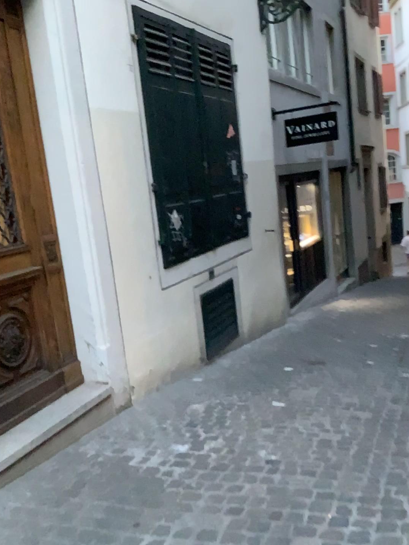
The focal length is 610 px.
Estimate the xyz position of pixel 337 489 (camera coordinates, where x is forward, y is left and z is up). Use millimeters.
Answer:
(2815, -625, -1022)

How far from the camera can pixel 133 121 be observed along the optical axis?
4636 mm

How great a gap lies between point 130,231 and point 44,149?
2.88 ft

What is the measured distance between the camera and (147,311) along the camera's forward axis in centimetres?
464

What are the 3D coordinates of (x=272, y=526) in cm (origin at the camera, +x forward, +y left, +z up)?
(252, -29, -107)

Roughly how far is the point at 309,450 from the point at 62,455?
142 cm

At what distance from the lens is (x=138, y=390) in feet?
14.8

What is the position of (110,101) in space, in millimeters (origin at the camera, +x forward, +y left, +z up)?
(4358, 668, 1215)

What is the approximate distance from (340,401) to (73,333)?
190 cm

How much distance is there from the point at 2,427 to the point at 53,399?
502 mm

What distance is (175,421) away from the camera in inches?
157

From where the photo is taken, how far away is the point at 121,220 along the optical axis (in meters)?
4.43

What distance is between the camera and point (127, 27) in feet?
15.0

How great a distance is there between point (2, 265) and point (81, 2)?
1844mm

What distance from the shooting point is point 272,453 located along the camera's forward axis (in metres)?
3.35

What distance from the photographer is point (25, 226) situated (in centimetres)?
380

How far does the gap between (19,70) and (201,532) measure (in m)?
2.90

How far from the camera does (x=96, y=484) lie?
10.2ft
